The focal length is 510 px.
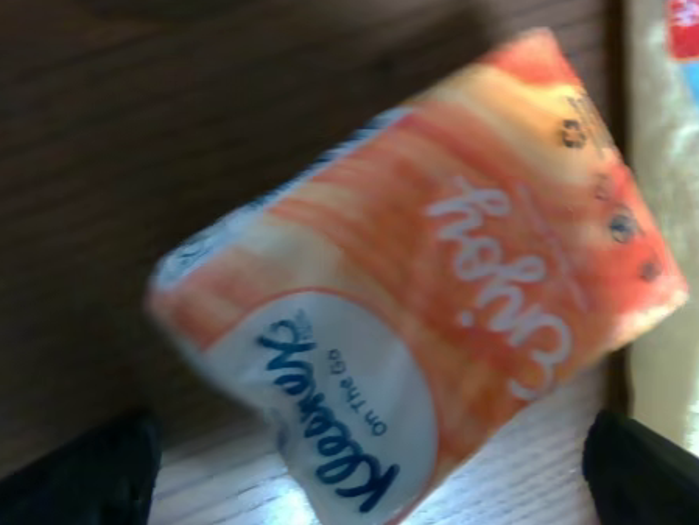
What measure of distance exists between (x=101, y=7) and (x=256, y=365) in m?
0.066

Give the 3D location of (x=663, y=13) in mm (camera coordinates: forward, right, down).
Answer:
(91, 58, -46)

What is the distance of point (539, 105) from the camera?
7.5 cm

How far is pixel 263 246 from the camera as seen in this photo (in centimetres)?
7.1

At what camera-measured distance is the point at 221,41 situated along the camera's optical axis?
0.295 feet

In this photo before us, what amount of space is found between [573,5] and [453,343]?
0.254ft

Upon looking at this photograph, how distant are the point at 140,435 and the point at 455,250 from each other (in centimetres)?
6.7

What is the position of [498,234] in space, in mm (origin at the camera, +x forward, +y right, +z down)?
(74, 22, -4)

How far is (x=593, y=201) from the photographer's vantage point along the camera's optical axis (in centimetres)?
7.6

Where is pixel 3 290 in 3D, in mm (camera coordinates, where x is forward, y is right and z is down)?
(89, -60, 5)

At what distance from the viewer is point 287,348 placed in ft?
0.231

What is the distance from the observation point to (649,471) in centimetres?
7.0

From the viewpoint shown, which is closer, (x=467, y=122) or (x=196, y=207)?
(x=467, y=122)

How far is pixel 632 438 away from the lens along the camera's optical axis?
0.255 ft

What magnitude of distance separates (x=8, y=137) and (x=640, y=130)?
11.6cm

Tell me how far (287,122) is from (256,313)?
0.135 ft

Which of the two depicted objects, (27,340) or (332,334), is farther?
(27,340)

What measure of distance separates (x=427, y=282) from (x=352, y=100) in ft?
0.139

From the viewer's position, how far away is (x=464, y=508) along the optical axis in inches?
4.59

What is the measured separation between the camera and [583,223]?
7.6 centimetres
